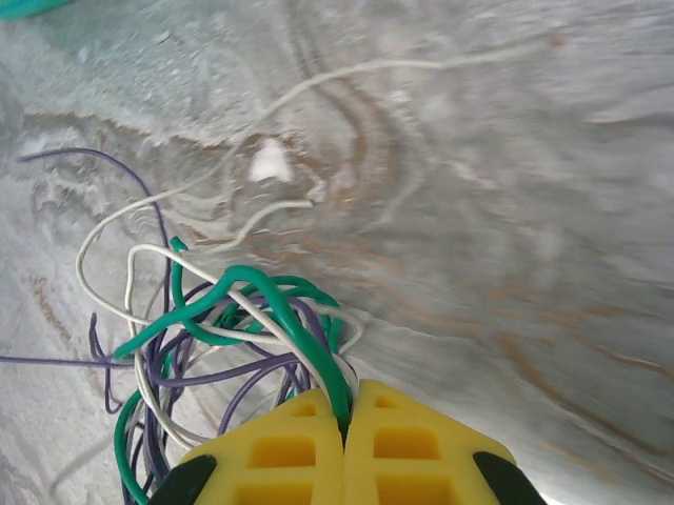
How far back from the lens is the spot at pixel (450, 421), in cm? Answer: The camera is 7.4 cm from the spot at pixel (450, 421).
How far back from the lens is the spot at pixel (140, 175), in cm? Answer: The camera is 21.2 cm from the spot at pixel (140, 175).
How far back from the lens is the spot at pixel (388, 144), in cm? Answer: The camera is 13.4 cm from the spot at pixel (388, 144).
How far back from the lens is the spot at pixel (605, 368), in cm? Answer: The camera is 10.0 cm from the spot at pixel (605, 368).
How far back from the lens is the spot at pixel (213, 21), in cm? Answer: The camera is 18.4 cm from the spot at pixel (213, 21).
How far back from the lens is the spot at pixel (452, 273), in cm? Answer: The camera is 12.1 cm from the spot at pixel (452, 273).
